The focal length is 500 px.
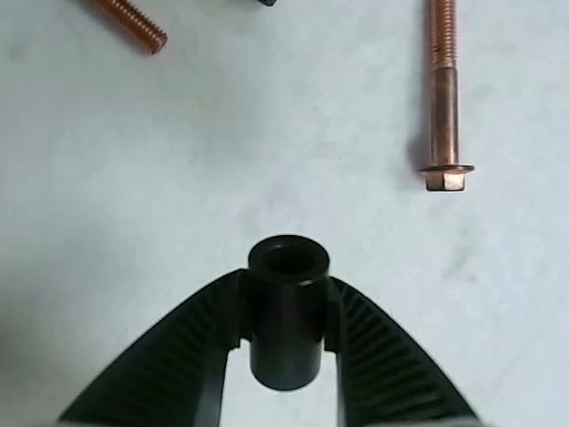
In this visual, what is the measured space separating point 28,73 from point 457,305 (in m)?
0.182

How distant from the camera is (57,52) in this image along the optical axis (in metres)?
0.177

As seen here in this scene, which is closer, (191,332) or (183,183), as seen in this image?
(191,332)

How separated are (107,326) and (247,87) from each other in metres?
0.103

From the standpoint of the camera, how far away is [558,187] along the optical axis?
19.8 centimetres

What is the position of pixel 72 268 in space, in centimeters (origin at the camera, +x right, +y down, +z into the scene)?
(-7.8, 2.0, 18.6)

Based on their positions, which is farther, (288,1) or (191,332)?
(288,1)

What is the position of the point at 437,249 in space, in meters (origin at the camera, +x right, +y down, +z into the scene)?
(0.061, 0.015, 0.197)

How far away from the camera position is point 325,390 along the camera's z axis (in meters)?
0.200

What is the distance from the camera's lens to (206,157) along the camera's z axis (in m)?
0.185

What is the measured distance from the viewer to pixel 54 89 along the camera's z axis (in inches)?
7.02

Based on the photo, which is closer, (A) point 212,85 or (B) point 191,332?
(B) point 191,332

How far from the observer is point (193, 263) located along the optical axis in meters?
0.190

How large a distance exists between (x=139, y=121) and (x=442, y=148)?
0.366 feet

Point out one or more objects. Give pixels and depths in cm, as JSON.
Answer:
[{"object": "copper bolt", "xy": [444, 86], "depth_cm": 18.2}, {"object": "black sleeve", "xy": [288, 334], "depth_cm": 12.5}, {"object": "white table", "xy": [107, 198], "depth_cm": 18.4}]

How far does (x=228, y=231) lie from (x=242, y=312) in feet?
0.219

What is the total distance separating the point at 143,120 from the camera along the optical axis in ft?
0.597

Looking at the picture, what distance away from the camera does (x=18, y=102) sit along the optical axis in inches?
7.00
